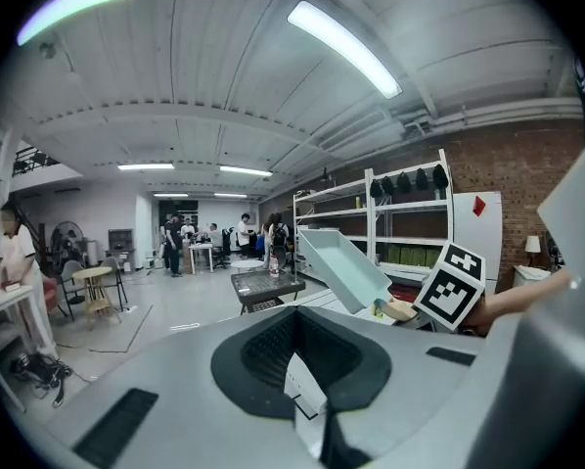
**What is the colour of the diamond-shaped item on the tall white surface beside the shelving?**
The diamond-shaped item is red.

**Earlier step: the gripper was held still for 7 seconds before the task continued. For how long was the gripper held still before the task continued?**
7 seconds

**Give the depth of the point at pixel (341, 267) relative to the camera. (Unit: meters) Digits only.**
0.33

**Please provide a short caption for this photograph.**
Busy indoor workspace seen from a gripper

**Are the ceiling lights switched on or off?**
Switched on

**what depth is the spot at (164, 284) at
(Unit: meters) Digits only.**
2.72

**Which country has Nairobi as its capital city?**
Kenya

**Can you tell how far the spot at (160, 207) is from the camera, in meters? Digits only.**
4.84

